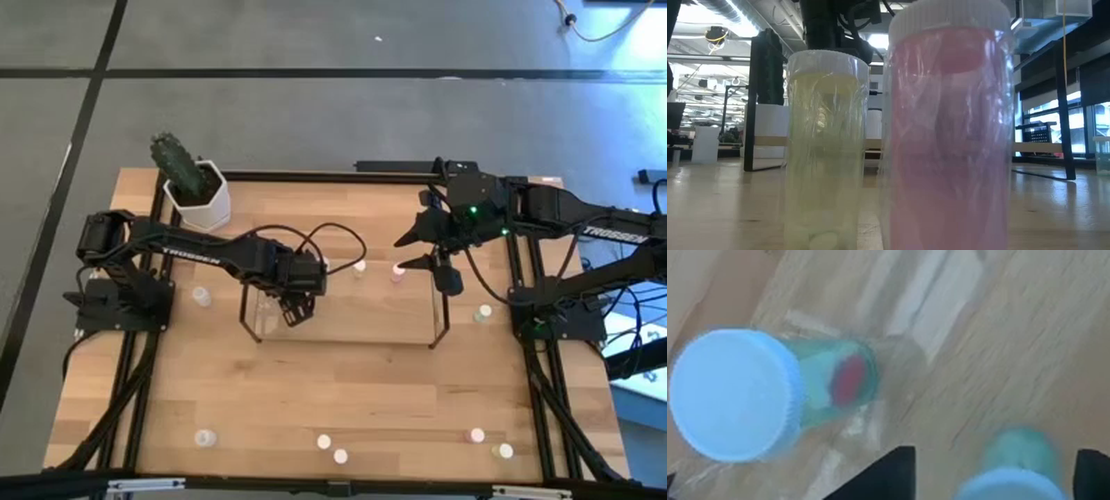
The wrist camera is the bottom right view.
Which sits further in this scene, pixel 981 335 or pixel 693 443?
pixel 981 335

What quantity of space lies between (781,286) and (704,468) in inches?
2.66

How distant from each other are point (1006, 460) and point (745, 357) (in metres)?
0.066

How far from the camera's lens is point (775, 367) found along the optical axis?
0.101 meters

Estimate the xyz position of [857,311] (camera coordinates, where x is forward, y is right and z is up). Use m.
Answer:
(0.159, -0.009, 0.020)

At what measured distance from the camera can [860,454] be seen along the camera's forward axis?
163 mm

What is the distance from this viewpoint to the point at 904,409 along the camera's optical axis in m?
0.158

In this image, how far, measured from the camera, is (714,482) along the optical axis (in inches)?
6.97

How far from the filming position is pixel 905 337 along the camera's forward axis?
156 millimetres

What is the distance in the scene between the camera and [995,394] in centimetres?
14.9

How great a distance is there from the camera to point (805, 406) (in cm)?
10.4

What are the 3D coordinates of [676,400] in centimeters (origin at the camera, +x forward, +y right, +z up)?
(10.5, -4.1, -0.5)

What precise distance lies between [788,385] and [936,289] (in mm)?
67

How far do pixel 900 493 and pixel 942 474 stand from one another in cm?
7.4

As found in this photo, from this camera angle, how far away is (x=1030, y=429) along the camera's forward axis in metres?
0.147

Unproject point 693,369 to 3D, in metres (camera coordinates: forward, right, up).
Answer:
(0.104, -0.038, 0.001)

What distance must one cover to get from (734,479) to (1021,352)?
0.342ft

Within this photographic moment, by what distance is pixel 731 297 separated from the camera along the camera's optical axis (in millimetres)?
221

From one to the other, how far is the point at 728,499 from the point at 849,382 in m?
0.064

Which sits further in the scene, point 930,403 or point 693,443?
point 930,403

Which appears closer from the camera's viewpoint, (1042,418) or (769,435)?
(769,435)
